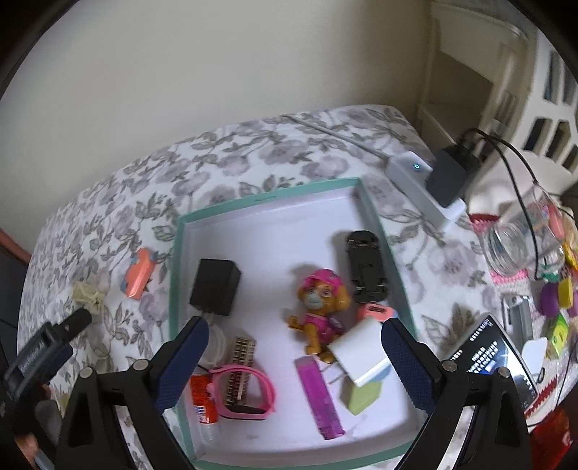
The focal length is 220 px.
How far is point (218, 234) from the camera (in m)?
0.270
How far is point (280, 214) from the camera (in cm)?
27.0
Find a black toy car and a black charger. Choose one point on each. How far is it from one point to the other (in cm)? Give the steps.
Black toy car: pixel (367, 268), depth ≈ 19.9 cm
Black charger: pixel (216, 287), depth ≈ 20.5 cm
Difference in the image plane ≈ 14.5 cm
Depth difference = 20.5 - 19.9 = 0.6 cm
Straight-line distance = sqrt(difference in the image plane^2 + depth difference^2) = sqrt(14.5^2 + 0.6^2) = 14.5 cm
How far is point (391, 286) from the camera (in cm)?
20.7
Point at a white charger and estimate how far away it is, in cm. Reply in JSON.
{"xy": [361, 353], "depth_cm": 14.7}
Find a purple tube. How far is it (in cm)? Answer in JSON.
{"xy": [320, 396], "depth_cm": 16.9}
